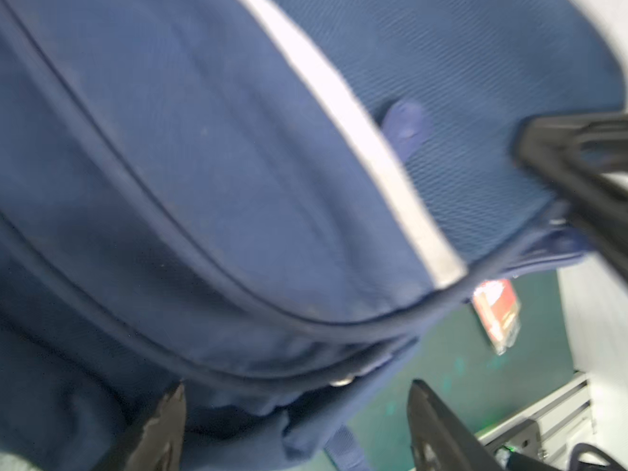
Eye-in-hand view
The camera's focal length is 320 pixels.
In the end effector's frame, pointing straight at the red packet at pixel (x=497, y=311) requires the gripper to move down.
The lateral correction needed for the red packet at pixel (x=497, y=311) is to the right.
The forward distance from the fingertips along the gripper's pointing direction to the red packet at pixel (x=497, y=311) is 23.8 centimeters.
